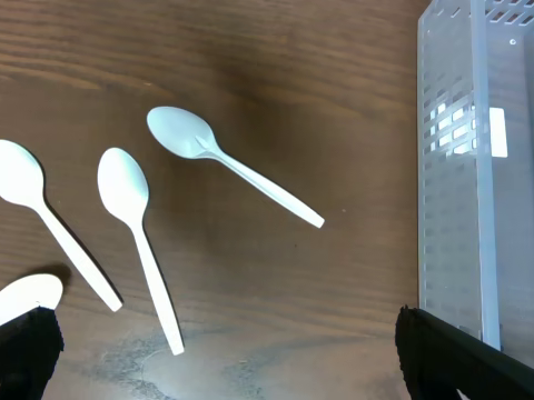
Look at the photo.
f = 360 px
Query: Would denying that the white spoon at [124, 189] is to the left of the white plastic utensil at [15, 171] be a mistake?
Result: no
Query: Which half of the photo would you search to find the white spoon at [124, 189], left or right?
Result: left
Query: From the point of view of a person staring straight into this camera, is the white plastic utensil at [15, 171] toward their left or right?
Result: right
